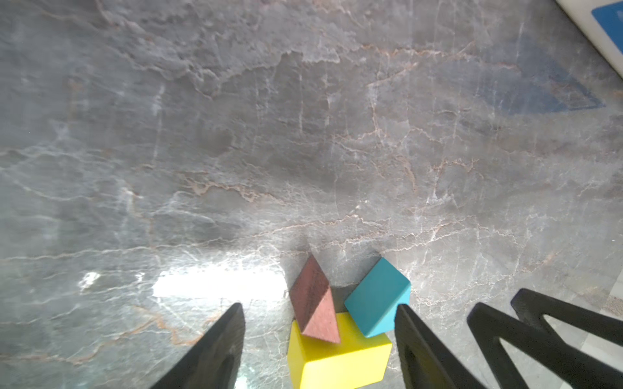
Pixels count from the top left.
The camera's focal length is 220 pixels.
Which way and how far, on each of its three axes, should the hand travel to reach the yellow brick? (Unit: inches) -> 0.7 in right, 2.0 in down, 0.3 in forward
